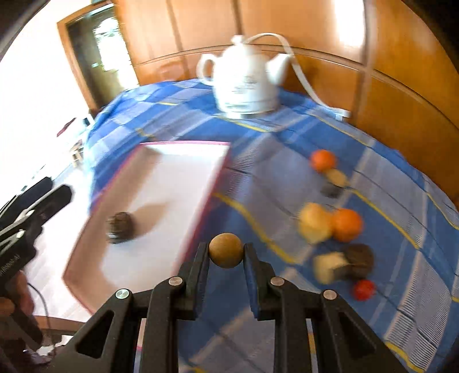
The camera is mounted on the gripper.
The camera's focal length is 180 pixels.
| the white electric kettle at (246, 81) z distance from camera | 296 mm |
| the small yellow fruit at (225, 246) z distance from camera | 107 mm |
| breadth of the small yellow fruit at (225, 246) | 22 mm |
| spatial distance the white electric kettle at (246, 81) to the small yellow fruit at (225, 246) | 332 mm |
